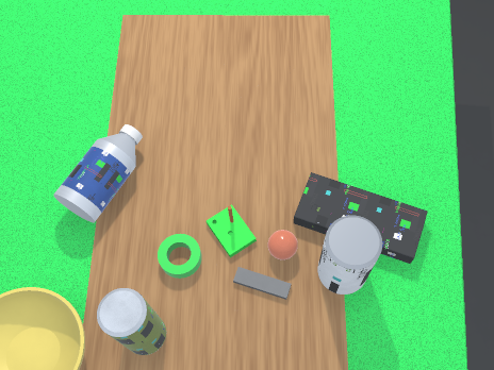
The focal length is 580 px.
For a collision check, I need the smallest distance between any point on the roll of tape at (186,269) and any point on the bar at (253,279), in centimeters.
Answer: ~5.1 cm
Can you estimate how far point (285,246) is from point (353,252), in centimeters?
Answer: ~11.8 cm
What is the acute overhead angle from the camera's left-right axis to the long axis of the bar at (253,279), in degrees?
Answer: ~19 deg
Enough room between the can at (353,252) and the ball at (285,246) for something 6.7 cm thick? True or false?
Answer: False
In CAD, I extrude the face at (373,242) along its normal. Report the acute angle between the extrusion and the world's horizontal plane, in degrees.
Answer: ~89 deg
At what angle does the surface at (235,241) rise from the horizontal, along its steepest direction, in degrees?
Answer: ~1 deg
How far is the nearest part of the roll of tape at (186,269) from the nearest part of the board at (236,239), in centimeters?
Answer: ~2.7 cm
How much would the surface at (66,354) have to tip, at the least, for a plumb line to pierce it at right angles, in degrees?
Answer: ~28 deg
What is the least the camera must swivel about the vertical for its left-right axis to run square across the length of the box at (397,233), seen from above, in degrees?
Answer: ~64 deg
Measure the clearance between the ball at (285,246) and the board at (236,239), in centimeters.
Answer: ~1.9 cm
